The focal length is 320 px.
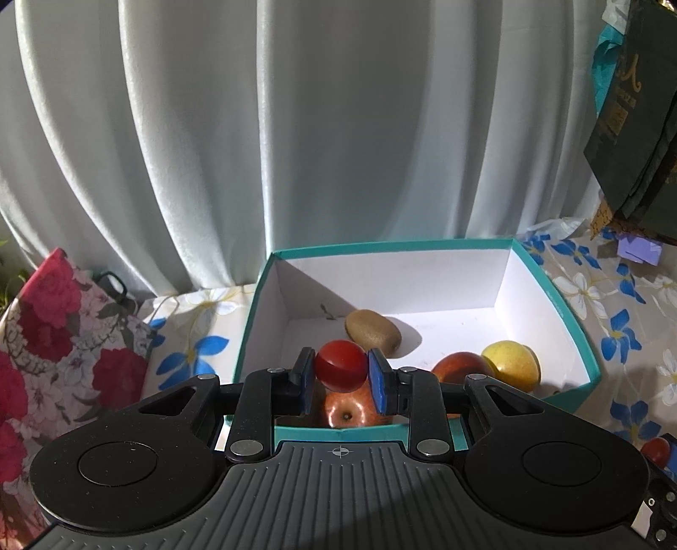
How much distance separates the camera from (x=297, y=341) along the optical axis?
1.248 ft

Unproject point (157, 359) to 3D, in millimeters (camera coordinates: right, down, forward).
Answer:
(-243, 109, 367)

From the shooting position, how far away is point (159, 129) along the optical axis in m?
0.29

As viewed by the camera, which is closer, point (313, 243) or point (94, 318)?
point (94, 318)

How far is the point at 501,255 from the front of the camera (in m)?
0.34

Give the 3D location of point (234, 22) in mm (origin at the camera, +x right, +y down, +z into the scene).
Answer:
(-117, -290, 256)

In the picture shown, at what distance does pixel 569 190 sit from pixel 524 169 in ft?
0.58

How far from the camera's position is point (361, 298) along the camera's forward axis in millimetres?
387

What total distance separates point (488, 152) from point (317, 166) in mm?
273

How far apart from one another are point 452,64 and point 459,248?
255mm

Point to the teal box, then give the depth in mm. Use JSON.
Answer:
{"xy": [393, 246], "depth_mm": 340}

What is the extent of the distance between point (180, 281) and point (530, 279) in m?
0.49

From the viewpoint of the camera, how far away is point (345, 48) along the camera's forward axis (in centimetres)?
29.9

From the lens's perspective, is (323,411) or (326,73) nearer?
(323,411)

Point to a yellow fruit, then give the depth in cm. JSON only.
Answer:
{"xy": [512, 364], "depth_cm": 26.3}

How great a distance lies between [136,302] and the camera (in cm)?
46.1

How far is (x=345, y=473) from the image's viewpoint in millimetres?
52

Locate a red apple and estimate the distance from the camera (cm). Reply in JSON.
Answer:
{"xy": [347, 411], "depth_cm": 25.1}

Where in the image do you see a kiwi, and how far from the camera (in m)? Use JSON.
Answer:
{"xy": [372, 331], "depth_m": 0.338}

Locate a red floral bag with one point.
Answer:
[55, 346]

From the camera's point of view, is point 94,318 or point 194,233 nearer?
point 94,318

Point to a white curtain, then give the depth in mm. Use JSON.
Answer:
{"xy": [295, 126], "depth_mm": 339}

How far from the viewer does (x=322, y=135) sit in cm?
36.2
